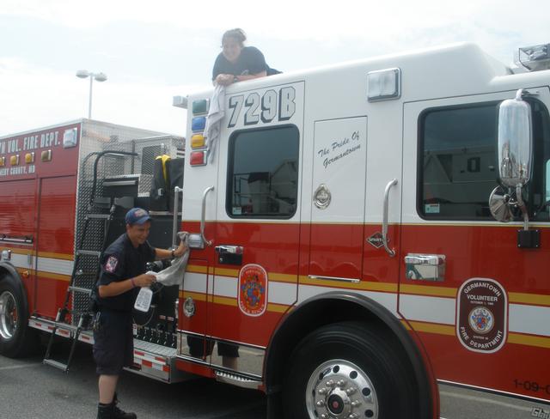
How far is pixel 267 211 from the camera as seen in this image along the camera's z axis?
4.52 m

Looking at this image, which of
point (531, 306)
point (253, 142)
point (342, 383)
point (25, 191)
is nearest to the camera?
point (531, 306)

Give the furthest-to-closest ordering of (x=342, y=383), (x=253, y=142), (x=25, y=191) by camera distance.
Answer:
1. (x=25, y=191)
2. (x=253, y=142)
3. (x=342, y=383)

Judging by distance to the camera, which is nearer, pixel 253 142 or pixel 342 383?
pixel 342 383

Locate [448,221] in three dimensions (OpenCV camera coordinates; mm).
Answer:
(1053, 76, 3600)

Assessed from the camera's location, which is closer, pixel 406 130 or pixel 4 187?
pixel 406 130

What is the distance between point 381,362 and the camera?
3.71 m

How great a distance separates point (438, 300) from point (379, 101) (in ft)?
4.49

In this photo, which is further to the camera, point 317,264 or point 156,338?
point 156,338

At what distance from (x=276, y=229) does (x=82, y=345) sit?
4.89 meters

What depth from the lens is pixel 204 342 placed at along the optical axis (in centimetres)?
478

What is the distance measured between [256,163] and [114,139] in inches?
108

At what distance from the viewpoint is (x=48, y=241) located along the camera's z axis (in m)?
6.74

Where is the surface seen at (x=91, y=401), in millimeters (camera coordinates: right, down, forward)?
(-1747, 1829, 5637)

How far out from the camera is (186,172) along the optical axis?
5.11 meters

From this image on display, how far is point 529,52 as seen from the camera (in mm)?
3662

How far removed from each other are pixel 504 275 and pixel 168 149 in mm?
4069

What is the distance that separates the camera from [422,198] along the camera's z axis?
3736 mm

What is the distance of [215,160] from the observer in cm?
489

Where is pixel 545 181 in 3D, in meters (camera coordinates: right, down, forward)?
(1.51, -0.16, 3.30)

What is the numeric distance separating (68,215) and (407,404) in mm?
4312

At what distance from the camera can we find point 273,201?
450 cm

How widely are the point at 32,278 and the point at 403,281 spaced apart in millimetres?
4929
